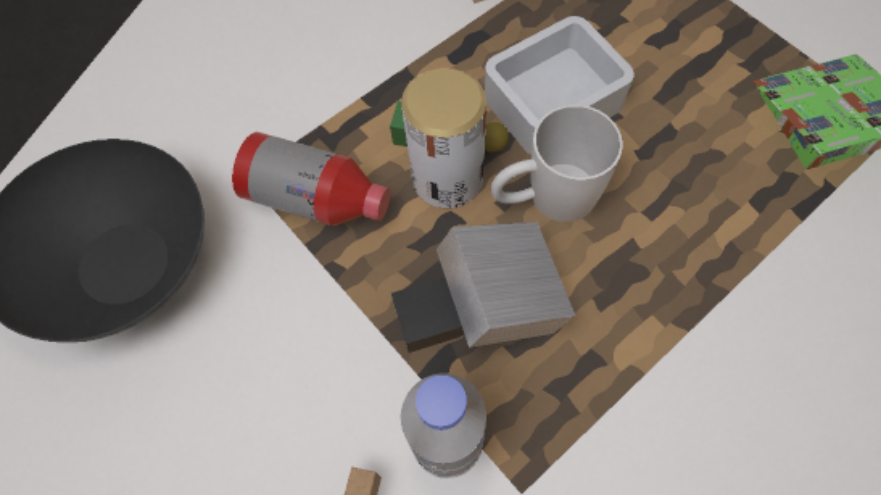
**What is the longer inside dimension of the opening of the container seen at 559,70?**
3.9in.

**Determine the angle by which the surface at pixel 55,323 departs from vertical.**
43 deg.

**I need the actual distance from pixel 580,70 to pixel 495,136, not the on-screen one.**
5.0in.

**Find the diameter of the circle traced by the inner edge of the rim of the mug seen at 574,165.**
2.7in.

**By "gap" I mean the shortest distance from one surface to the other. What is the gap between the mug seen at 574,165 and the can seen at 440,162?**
0.8in.

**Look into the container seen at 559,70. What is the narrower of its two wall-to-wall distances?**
3.0in.

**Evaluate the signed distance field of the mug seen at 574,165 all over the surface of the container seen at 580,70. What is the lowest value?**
0.4in.

